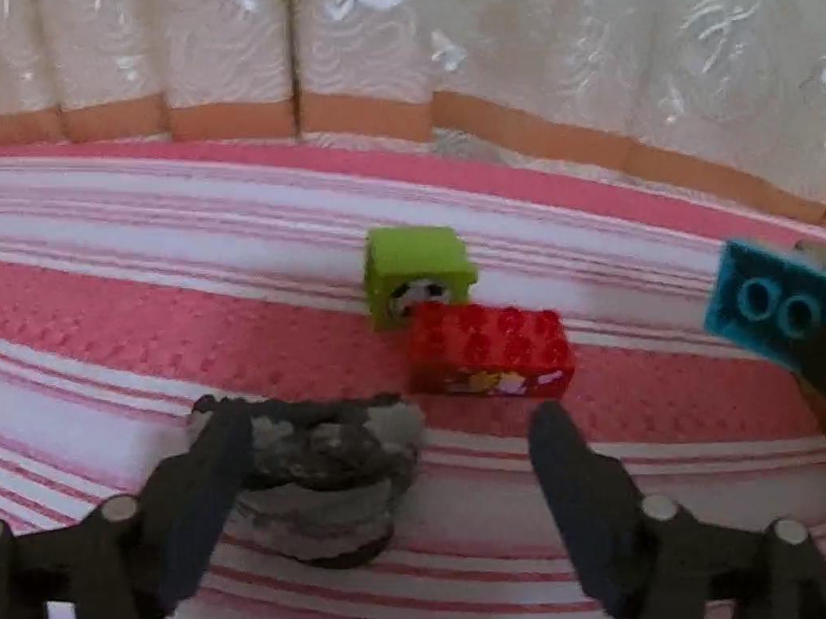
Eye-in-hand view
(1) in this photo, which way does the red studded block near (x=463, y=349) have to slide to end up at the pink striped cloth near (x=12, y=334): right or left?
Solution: left
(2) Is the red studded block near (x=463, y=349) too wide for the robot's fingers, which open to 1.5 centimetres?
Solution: yes
